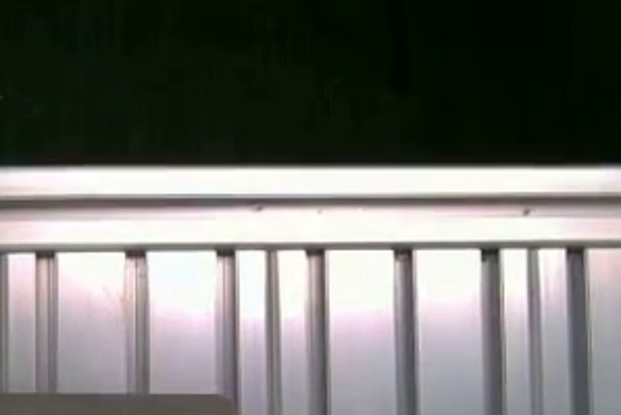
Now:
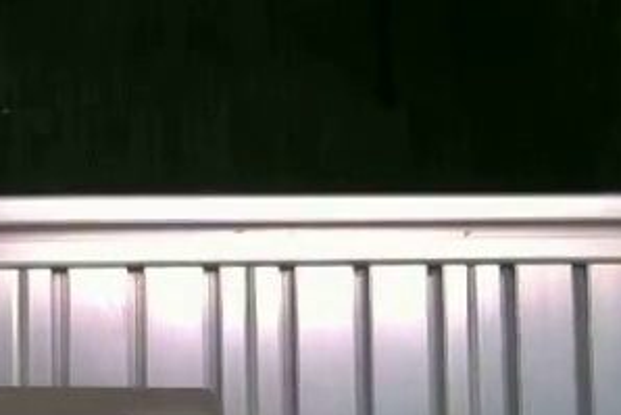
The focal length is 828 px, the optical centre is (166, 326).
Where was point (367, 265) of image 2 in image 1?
[410, 249]
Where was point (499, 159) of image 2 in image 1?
[519, 148]
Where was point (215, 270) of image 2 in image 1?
[230, 254]
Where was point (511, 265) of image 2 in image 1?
[580, 249]
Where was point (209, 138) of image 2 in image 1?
[213, 126]
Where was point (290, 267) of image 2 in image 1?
[319, 251]
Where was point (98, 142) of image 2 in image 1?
[97, 130]
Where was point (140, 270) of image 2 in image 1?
[142, 254]
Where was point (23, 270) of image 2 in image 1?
[3, 254]
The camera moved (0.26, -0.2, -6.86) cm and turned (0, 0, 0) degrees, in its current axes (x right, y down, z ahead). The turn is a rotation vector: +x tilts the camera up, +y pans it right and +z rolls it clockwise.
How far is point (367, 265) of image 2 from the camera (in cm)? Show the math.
Match in image 1: (410, 249)
Lens distortion: small
With the camera's turn undone = (410, 249) rotated by (0, 0, 0) degrees = (410, 249)
Parallax in x = 410 - 367 = 43 px
Pixels from centre = 410 - 166 = 244 px
Depth = (focal length × move right - pixels from centre × move ahead) / parallax = (828 × 0.26 - 244 × (-6.86)) / 43 = (215.28 - (-1673.84)) / 43 = 1889.12 / 43 = 43.9 cm
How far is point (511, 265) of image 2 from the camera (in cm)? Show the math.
Match in image 1: (580, 249)
Lens distortion: small
With the camera's turn undone = (580, 249) rotated by (0, 0, 0) degrees = (580, 249)
Parallax in x = 580 - 511 = 69 px
Pixels from centre = 580 - 166 = 414 px
Depth = (focal length × move right - pixels from centre × move ahead) / parallax = (828 × 0.26 - 414 × (-6.86)) / 69 = (215.28 - (-2840.04)) / 69 = 3055.32 / 69 = 44.3 cm
